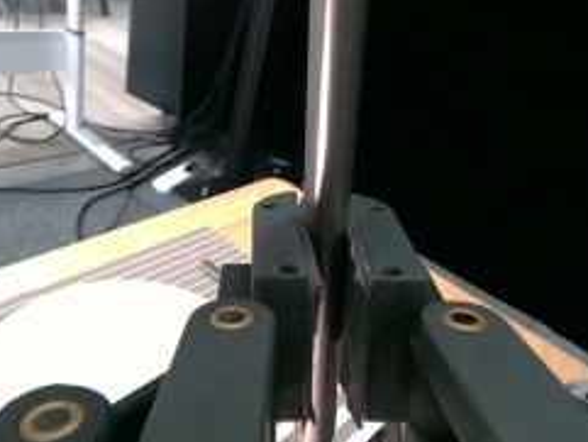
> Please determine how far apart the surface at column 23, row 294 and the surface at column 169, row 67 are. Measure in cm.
175.2 cm.
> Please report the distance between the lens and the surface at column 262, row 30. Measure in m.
1.657 m.
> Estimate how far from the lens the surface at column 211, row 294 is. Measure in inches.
20.6 in.
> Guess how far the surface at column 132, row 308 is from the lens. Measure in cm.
44.3 cm.
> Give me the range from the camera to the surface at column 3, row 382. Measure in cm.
35.4 cm.
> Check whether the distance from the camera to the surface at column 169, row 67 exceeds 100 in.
Nope.
